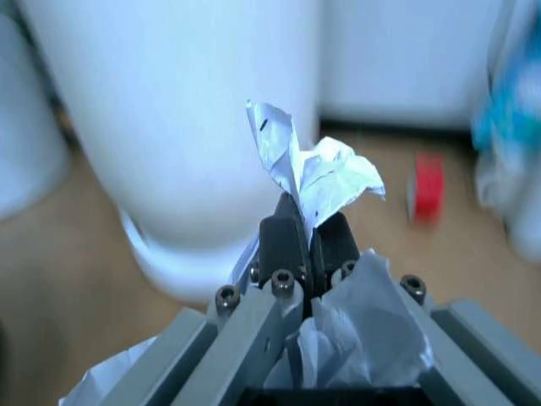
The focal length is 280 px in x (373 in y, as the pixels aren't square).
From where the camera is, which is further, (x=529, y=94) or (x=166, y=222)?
(x=529, y=94)

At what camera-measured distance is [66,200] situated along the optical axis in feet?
2.291

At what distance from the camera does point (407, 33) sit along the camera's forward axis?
0.636 m

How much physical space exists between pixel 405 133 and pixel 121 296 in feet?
2.387

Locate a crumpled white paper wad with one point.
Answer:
[317, 173]

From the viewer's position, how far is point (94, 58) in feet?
0.854

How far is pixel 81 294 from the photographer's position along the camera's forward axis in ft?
1.661

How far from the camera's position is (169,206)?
0.351 metres

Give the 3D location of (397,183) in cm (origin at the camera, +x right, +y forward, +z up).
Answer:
(28.7, 60.4, 3.8)

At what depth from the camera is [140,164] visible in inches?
12.52

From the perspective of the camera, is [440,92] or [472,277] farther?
[440,92]

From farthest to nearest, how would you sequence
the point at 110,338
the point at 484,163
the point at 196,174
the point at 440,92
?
the point at 440,92
the point at 484,163
the point at 110,338
the point at 196,174

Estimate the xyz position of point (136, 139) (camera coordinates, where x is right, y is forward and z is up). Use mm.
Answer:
(-145, 301, 56)

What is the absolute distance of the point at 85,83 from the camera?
0.915ft

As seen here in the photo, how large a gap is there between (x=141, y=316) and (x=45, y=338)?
162 millimetres

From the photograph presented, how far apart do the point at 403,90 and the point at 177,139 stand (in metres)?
0.618

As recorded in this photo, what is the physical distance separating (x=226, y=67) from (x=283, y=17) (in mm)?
78

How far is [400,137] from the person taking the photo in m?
0.721
